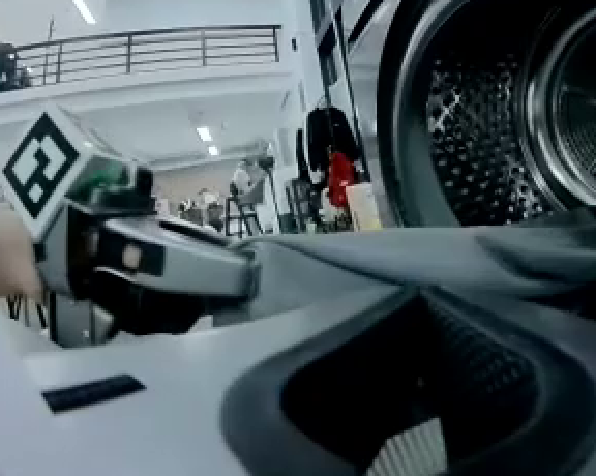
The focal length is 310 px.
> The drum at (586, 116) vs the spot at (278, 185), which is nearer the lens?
drum at (586, 116)
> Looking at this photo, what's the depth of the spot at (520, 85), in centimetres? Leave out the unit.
51
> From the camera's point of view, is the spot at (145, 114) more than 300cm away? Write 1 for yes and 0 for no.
1
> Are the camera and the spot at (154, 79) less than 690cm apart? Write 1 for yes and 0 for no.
1
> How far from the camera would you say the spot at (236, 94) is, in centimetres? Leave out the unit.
516
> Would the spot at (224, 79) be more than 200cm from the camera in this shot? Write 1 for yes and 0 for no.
1
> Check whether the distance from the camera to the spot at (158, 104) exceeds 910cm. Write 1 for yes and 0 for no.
0
